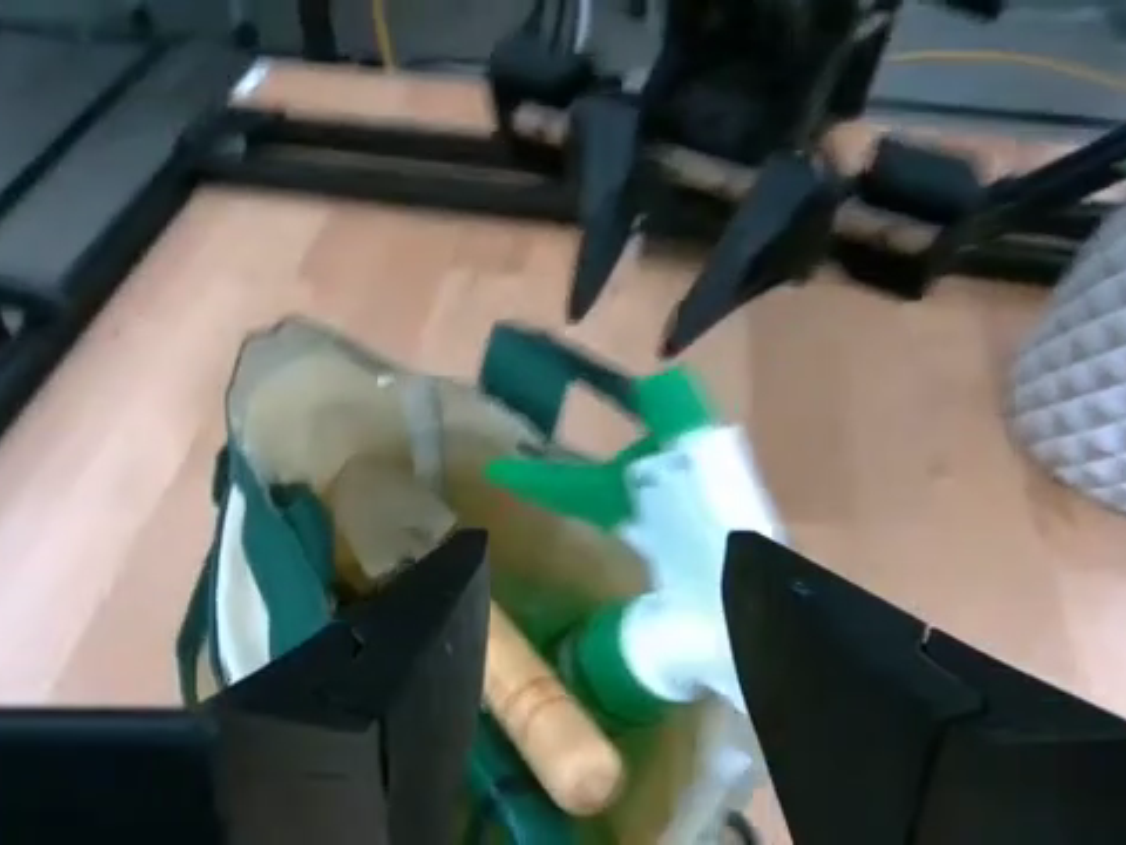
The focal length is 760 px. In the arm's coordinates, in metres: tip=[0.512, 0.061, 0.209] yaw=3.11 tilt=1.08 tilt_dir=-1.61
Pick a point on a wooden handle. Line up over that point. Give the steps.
Wooden handle: pixel (540, 702)
Spot straight below the gripper: (574, 743)
Error right in the picture ~ -0.007 m
Error up in the picture ~ 0.011 m
Picture right, in the arm's axes = (cos(yaw), sin(yaw)) = (cos(3.11), sin(3.11)) = (-1.000, 0.032)
Picture up, in the arm's axes = (-sin(yaw), cos(yaw)) = (-0.032, -1.000)
Move = error right * picture right + error up * picture up = -0.007 * (-1.000, 0.032) + 0.011 * (-0.032, -1.000) = (0.007, -0.011) m
New position = tip + move = (0.512, 0.061) + (0.007, -0.011) = (0.519, 0.050) m
Distance to move = sqrt(0.007**2 + (-0.011)**2) = 0.013 m
Lined up before the move (within 0.02 m)? 0.013 < 0.02, so yes
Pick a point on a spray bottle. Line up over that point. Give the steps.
Spray bottle: pixel (681, 529)
Spot straight below the gripper: (574, 743)
Error right in the picture ~ 0.021 m
Error up in the picture ~ 0.032 m
Picture right, in the arm's axes = (cos(yaw), sin(yaw)) = (cos(3.11), sin(3.11)) = (-1.000, 0.032)
Picture up, in the arm's axes = (-sin(yaw), cos(yaw)) = (-0.032, -1.000)
Move = error right * picture right + error up * picture up = 0.021 * (-1.000, 0.032) + 0.032 * (-0.032, -1.000) = (-0.022, -0.031) m
New position = tip + move = (0.512, 0.061) + (-0.022, -0.031) = (0.490, 0.030) m
Distance to move = sqrt((-0.022)**2 + (-0.031)**2) = 0.038 m
Lined up before the move (within 0.02 m)? 0.038 >= 0.02, so no
